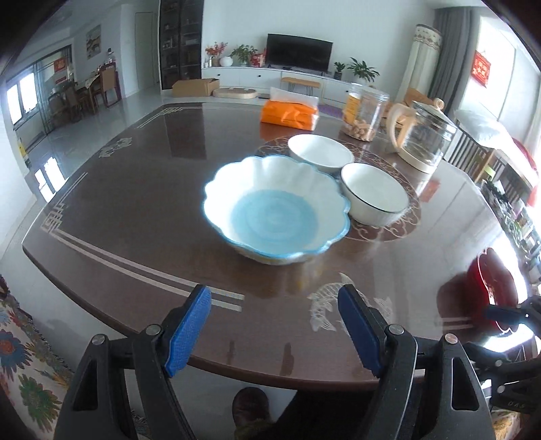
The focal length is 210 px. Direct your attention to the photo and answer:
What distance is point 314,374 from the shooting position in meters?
0.17

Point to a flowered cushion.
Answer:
(24, 355)

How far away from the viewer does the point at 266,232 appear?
26.3 cm

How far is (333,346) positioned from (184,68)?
361.0 cm

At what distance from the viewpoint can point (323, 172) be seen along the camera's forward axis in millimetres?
285

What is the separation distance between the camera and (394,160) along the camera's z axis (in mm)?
472

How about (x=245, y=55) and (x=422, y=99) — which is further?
(x=245, y=55)

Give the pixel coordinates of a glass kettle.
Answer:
(424, 135)

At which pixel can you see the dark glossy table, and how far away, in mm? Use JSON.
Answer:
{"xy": [135, 217], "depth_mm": 269}

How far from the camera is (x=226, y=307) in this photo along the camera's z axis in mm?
206

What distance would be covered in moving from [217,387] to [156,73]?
16.834 ft

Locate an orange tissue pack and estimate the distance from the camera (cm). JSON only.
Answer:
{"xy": [289, 113], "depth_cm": 48.2}

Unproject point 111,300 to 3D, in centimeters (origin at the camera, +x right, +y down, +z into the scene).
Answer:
(-19.6, 8.2, 18.6)

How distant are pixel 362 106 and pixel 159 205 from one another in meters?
0.54

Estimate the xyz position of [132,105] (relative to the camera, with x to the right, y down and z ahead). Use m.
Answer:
(-2.299, -2.073, 2.339)

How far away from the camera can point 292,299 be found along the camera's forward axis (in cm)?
22.0

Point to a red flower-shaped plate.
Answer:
(492, 288)

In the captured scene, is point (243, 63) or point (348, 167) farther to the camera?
point (243, 63)

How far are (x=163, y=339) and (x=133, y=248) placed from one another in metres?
0.23

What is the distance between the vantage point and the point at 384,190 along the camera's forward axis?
11.83 inches

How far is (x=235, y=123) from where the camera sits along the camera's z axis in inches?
19.50

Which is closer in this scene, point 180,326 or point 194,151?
point 180,326
